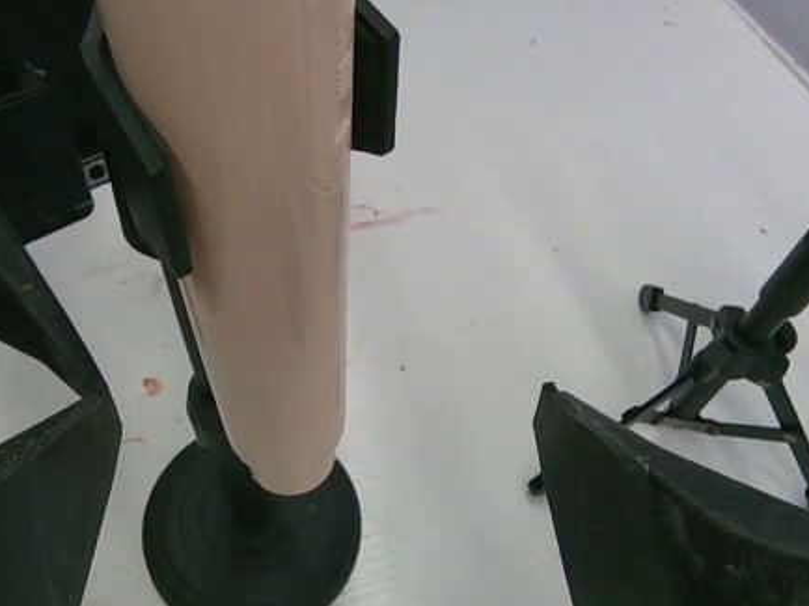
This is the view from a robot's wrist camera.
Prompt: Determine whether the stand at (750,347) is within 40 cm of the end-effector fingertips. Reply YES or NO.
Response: YES.

